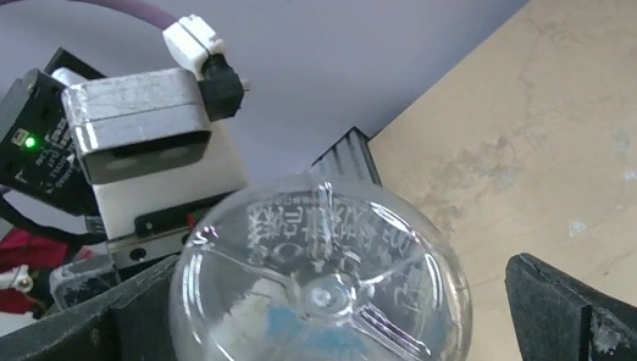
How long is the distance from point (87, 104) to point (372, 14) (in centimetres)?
59.8

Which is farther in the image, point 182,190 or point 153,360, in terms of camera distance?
point 182,190

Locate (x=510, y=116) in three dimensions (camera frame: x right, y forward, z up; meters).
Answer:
(0.229, 0.617, 0.076)

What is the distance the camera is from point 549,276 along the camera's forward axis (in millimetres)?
116

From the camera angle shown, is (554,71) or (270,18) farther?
(270,18)

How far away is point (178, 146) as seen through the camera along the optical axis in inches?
7.48

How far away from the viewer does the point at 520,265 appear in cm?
13.5

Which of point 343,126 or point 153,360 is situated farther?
point 343,126

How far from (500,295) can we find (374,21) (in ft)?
1.353

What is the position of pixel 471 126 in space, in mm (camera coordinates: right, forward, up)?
(194, 660, 68)

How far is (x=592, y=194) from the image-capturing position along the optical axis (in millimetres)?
488

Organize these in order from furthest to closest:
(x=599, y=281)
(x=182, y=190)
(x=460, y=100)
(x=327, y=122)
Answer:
1. (x=327, y=122)
2. (x=460, y=100)
3. (x=599, y=281)
4. (x=182, y=190)

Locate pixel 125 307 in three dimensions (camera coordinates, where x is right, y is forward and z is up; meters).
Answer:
(-0.038, 0.106, -0.025)

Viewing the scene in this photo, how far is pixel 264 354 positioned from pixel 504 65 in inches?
25.31

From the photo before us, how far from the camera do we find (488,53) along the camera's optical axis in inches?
27.68

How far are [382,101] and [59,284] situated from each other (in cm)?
67.3

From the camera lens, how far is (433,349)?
0.357 feet

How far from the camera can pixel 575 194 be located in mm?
501

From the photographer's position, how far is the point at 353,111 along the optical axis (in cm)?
81.9

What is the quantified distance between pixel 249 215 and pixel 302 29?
2.094ft

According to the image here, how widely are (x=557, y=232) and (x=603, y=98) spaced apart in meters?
0.156

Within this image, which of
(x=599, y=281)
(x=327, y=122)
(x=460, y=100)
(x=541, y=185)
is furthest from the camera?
(x=327, y=122)

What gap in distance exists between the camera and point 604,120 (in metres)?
0.518
